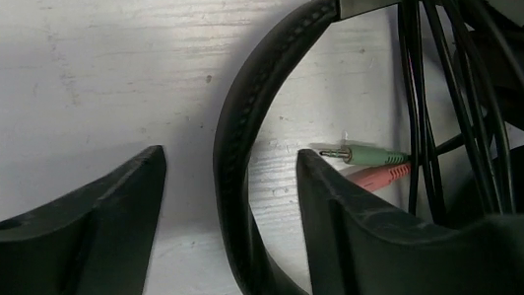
- Find the headband and give the pixel. If something is missing from the image, reply "can't see it".
- (x=241, y=149)
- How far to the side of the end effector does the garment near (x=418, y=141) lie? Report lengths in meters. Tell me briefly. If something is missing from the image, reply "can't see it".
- can't see it
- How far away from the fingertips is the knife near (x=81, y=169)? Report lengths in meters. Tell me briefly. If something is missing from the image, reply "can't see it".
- can't see it
